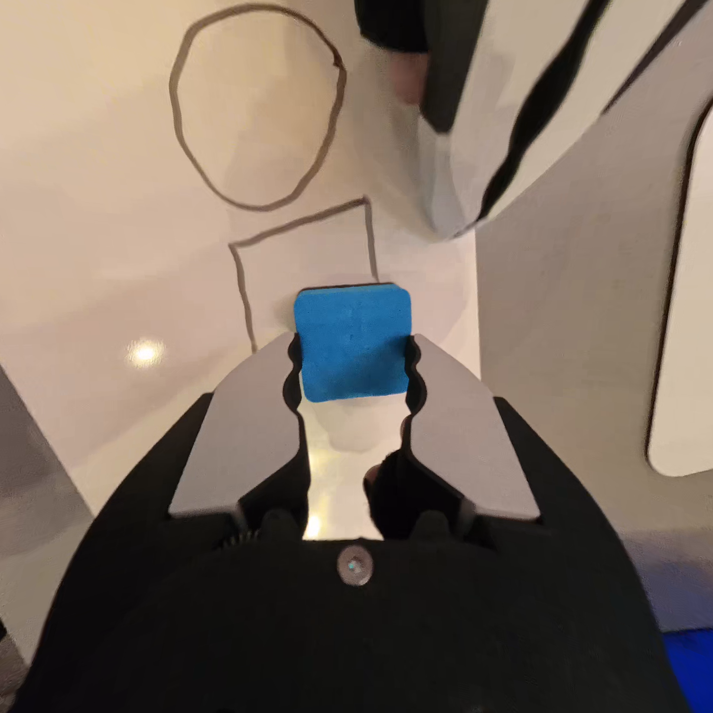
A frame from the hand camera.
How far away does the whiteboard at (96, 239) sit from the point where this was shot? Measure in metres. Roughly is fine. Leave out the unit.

0.13

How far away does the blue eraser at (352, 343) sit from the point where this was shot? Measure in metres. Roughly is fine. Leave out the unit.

0.13

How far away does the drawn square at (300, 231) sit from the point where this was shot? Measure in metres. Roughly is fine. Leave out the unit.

0.14

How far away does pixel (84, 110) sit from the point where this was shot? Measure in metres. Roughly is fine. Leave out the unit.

0.12

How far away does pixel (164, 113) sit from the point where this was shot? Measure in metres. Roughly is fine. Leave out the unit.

0.12

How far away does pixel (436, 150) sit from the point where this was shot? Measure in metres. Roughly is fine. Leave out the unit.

0.09

